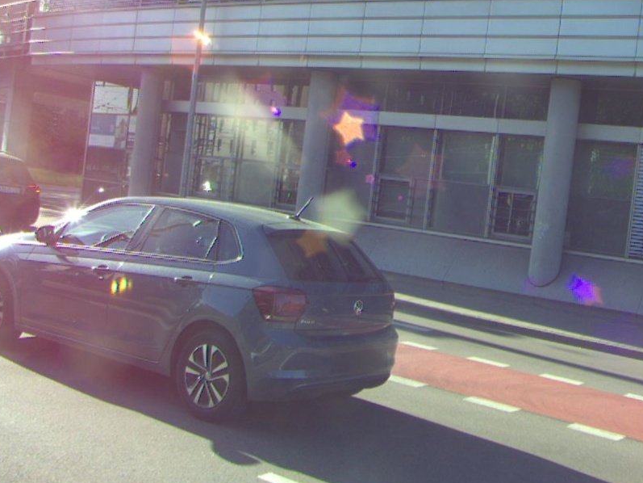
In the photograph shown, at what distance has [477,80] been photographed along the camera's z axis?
16675 millimetres

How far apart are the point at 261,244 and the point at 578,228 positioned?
37.2 ft

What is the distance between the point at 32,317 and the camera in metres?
6.81

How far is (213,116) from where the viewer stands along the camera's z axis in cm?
2165

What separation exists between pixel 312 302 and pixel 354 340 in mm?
473

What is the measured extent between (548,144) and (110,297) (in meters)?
10.9

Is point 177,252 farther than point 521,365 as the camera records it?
No

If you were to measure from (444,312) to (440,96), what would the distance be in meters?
5.95

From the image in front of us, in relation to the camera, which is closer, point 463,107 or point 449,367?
point 449,367

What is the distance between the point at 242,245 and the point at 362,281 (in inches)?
35.0

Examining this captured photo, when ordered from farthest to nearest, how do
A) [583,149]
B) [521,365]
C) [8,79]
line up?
[8,79] > [583,149] > [521,365]

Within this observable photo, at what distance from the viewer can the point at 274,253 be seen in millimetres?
5575

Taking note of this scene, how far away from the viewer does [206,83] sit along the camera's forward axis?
22.0m

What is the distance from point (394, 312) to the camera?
606 cm

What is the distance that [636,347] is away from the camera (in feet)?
38.3

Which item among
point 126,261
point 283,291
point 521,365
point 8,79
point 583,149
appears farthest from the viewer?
point 8,79

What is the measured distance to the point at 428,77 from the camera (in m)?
17.0

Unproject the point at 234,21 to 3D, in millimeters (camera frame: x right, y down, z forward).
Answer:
(-2032, -5087, 19487)

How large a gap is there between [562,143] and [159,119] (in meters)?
11.9

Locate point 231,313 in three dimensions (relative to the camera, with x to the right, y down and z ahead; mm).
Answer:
(-585, 464, 5452)

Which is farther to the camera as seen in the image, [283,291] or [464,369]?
[464,369]

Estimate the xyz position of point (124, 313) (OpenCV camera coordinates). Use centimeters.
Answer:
(-142, 50, 608)

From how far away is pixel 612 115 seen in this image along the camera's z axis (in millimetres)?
15162
